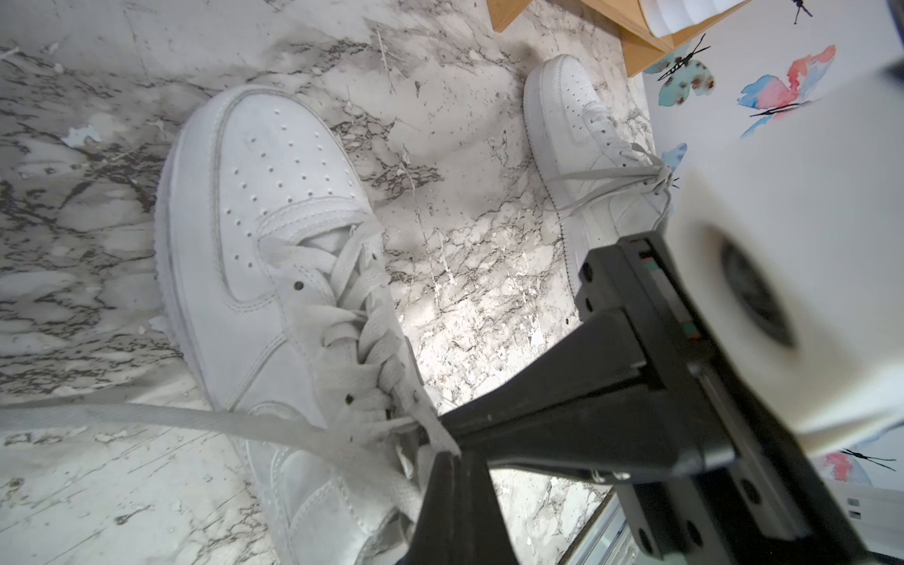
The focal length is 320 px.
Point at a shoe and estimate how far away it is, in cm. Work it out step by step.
Location: (274, 279)
Edge pixels: (190, 367), (391, 299)
Apparent span = sqrt((391 - 190)^2 + (367 - 299)^2) = 212 px
True span ≈ 9.7 cm
Distance = focal length * true span / apparent span = 320 * 9.7 / 212 = 14.6 cm
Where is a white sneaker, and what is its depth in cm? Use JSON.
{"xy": [610, 195], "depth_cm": 32.1}
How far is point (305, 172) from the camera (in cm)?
14.9
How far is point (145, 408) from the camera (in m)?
0.150
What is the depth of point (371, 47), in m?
0.246
